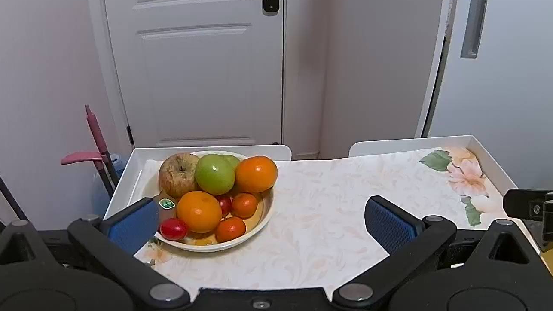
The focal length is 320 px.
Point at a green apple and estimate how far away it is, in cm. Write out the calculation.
Location: (214, 175)
Edges: (214, 154), (214, 195)
Span in pixels = 195 - 154 = 41 px
True span: about 5.4 cm
Depth = focal length * true span / span in pixels = 320 * 5.4 / 41 = 42.1 cm
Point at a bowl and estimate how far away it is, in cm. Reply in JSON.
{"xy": [262, 218], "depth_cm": 42.0}
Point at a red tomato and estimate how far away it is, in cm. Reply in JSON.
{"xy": [174, 230], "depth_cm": 35.8}
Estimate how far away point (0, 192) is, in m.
0.613
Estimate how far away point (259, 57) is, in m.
1.335
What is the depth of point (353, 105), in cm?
104.6
